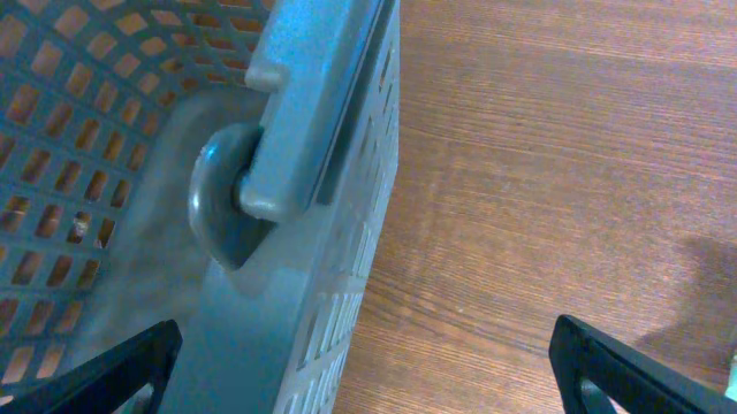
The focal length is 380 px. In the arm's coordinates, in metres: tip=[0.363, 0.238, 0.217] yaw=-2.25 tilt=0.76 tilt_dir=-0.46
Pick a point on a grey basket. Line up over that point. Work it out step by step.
Grey basket: at (129, 70)
Where the gripper would land: (366, 339)
Gap right in the picture ≈ -0.227 m
Gap up in the picture ≈ 0.198 m
Picture right, in the arm's axes = (cos(yaw), sin(yaw)) = (cos(-2.25), sin(-2.25)) = (-0.628, -0.778)
Picture up, in the arm's axes = (-sin(yaw), cos(yaw)) = (0.778, -0.628)
Move = gap right × picture right + gap up × picture up = -0.227 × (-0.628, -0.778) + 0.198 × (0.778, -0.628) = (0.297, 0.052) m
New position = tip + move = (0.363, 0.238) + (0.297, 0.052) = (0.660, 0.290) m
Distance to move = √(0.297² + 0.052²) = 0.302 m
Lined up to begin with (within 0.02 m)? 0.302 ≥ 0.02, so no
